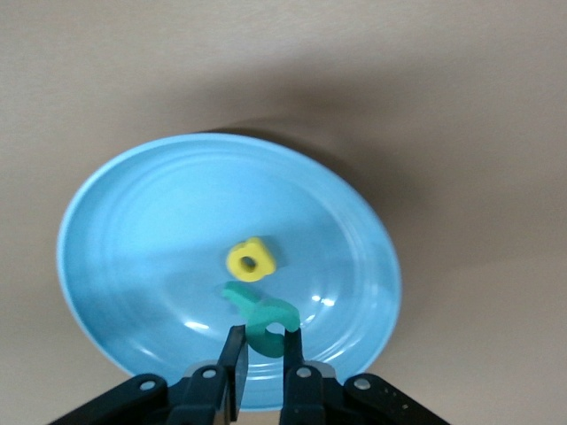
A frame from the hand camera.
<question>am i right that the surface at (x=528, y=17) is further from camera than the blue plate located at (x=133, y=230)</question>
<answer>No</answer>
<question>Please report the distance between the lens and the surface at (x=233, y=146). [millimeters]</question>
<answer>168 mm</answer>
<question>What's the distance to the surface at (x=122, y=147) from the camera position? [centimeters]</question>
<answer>18.8 cm</answer>
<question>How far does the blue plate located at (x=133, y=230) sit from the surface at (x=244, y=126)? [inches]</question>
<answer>3.6 in</answer>
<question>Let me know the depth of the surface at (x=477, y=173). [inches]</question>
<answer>7.2 in</answer>
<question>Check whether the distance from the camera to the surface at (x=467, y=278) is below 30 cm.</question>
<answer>Yes</answer>
